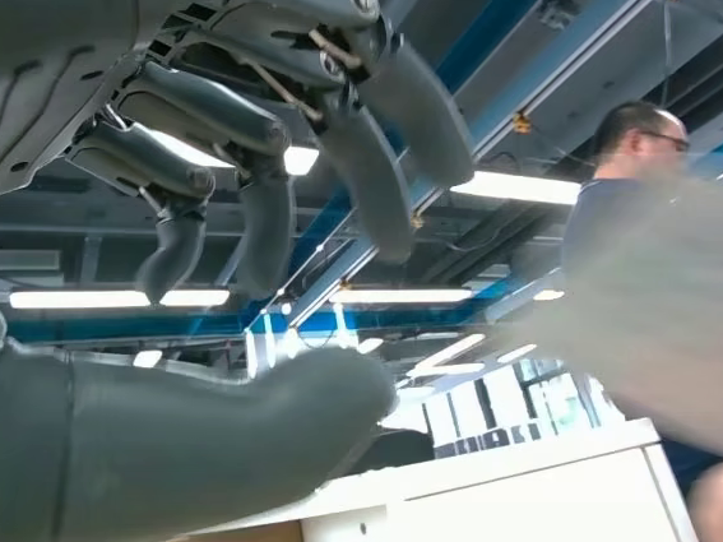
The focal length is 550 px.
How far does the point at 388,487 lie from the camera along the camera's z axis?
0.898ft

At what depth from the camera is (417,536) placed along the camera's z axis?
273 mm

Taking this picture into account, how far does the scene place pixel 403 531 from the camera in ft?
0.89

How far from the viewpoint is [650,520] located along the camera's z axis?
0.34m

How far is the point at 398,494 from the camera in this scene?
10.81 inches
